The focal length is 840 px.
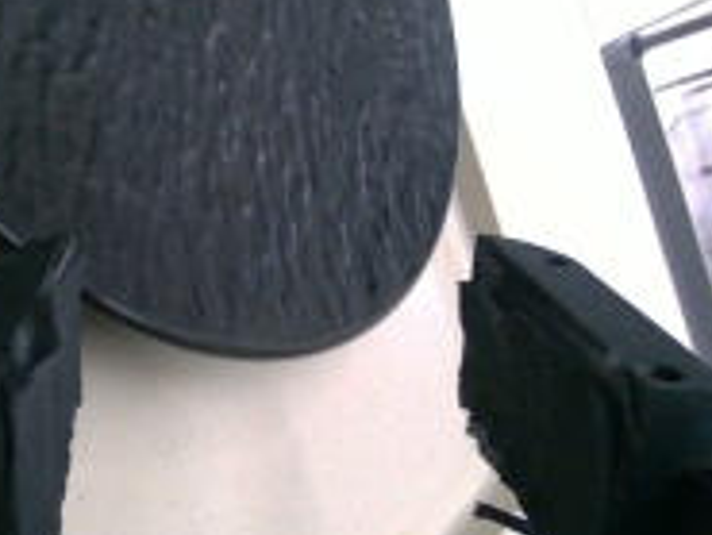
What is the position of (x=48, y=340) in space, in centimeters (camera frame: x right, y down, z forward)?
(-3.1, 0.7, 8.0)

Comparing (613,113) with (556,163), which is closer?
(556,163)

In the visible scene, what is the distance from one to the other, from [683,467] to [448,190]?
15.7 centimetres

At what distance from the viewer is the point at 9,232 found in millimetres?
109

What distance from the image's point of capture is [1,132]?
11.9 centimetres

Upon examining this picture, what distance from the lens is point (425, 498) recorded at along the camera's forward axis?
0.234 m

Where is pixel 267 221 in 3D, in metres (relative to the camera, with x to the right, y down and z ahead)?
(-0.019, -0.010, 0.175)

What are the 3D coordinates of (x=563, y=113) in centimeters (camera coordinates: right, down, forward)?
(9.5, -7.3, 41.8)

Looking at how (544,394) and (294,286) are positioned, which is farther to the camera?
(294,286)

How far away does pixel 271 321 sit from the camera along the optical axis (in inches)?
6.19

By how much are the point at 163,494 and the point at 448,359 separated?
122 millimetres

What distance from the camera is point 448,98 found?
243 millimetres

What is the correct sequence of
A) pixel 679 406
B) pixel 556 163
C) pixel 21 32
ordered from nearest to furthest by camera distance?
pixel 679 406 < pixel 21 32 < pixel 556 163

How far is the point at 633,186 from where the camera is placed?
490mm

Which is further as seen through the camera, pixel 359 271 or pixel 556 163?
pixel 556 163

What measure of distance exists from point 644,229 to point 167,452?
38.4 centimetres

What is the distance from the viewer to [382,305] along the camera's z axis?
0.618 ft

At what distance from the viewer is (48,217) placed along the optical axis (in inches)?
4.72

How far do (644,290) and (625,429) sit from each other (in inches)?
16.00

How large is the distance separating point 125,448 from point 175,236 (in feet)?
0.133

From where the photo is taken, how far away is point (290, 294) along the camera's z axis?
0.546ft

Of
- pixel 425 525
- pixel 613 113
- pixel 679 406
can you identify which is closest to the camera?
pixel 679 406
